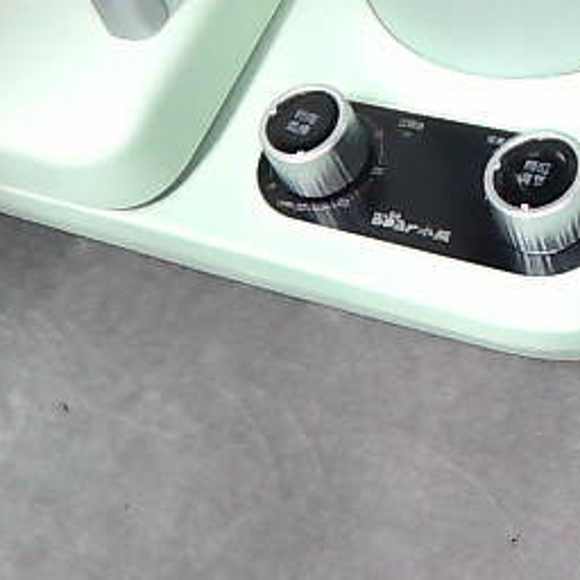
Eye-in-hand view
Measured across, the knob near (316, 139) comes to 3.3 centimetres.
